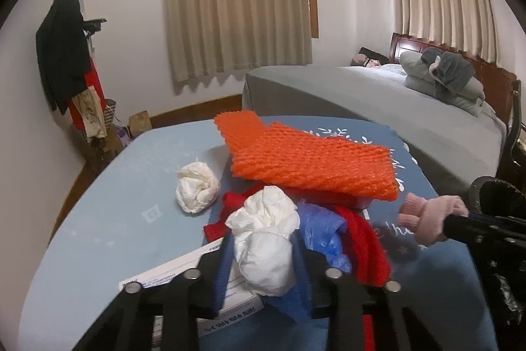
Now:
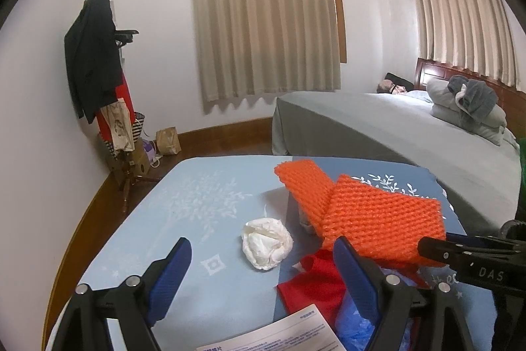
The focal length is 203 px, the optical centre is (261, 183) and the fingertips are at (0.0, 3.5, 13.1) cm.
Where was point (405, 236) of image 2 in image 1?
[335, 170]
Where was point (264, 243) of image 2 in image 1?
[190, 184]
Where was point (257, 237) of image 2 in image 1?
[184, 180]
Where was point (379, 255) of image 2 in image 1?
[298, 182]
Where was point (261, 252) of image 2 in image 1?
[187, 193]
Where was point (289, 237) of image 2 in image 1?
[213, 177]
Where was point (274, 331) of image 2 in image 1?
[184, 262]
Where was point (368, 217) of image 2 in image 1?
[292, 153]
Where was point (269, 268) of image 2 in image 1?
[198, 211]
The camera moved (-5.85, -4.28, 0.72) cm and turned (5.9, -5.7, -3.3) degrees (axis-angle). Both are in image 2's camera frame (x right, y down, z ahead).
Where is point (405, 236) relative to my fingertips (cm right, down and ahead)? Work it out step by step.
Same point in image 1: (335, 170)
Lens distortion: too large to triangulate
Depth ≈ 15.3 cm
Right of the camera ≈ 13.7 cm
Down from the camera ≈ 5.1 cm
Offset = (right, down, depth) − fingertips = (13.7, 5.1, 15.3) − (0.0, 3.5, 13.1) = (13.7, 1.6, 2.2) cm
Is that point where the fingertips would close? no
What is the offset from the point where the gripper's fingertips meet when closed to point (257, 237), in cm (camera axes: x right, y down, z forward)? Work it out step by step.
Same point in image 1: (184, 180)
Lens distortion: too large to triangulate
Depth ≈ 20.8 cm
Right of the camera ≈ -0.5 cm
Down from the camera ≈ 5.7 cm
Offset = (right, down, depth) − fingertips = (-0.5, 5.7, 20.8) − (0.0, 3.5, 13.1) = (-0.5, 2.2, 7.7) cm
Is that point where the fingertips would close? no
